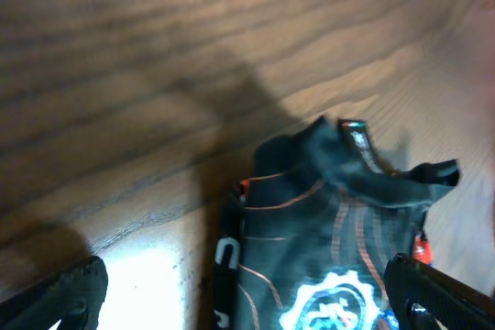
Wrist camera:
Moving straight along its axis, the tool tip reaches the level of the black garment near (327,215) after 2.8 centimetres.
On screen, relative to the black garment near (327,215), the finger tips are lower.
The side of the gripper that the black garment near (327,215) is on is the right.
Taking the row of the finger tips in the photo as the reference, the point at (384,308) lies below it.
